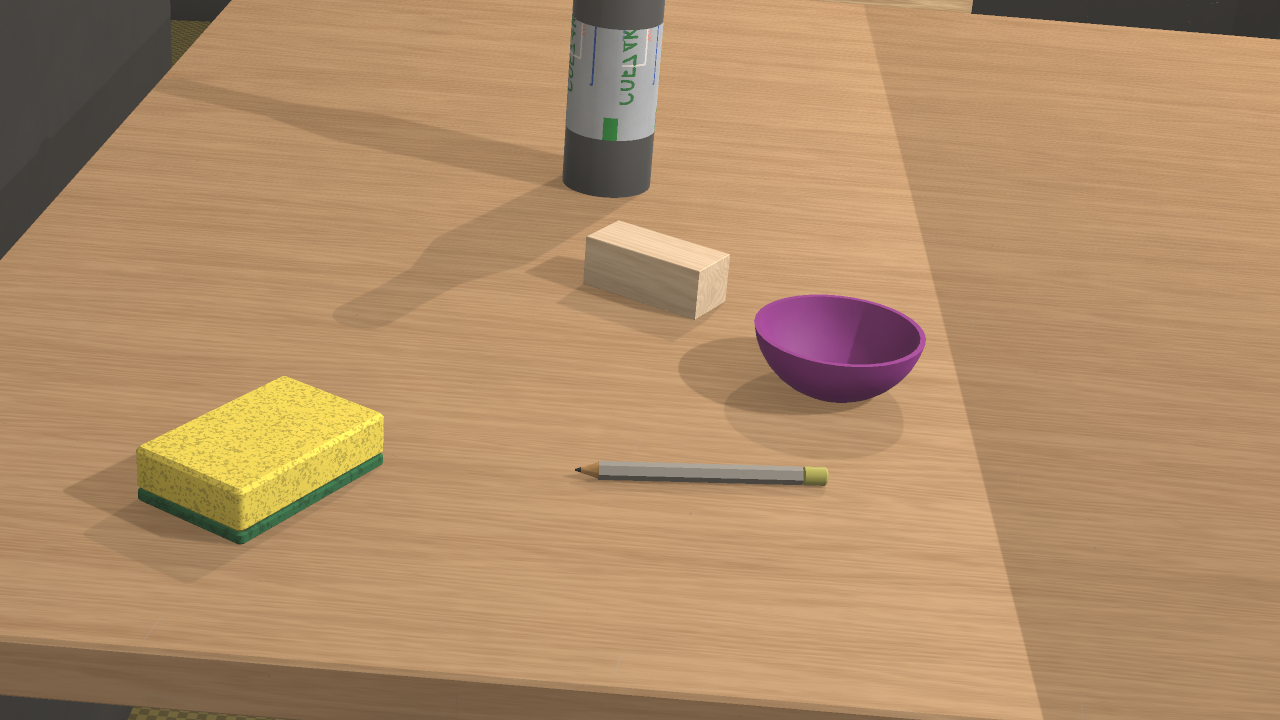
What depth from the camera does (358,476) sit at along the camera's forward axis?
0.919 meters

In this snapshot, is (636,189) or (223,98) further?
(223,98)

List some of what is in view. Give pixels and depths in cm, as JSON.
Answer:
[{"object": "pencil", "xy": [706, 473], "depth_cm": 93.8}, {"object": "bowl", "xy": [838, 342], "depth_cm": 107.6}]

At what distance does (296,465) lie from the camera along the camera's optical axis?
0.875m

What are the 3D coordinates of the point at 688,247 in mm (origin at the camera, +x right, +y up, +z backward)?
(29, 66, -1135)

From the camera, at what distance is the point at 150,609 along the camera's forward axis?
80.8 cm

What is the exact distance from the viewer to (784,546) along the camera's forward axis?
89.3cm

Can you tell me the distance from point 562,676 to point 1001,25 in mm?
1126

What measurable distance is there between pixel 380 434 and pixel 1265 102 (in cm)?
96.7

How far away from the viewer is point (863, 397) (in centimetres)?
101.9

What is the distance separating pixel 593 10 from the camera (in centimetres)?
123.6

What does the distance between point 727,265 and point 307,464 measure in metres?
0.339

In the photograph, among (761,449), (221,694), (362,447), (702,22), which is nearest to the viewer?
(221,694)

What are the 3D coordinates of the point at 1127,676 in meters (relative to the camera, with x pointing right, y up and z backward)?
(0.207, -0.134, -0.817)

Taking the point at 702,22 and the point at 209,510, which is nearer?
the point at 209,510

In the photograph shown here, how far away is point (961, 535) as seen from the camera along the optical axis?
36.02 inches

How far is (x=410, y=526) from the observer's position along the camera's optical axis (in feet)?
2.902

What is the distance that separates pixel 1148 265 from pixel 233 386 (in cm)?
60.0
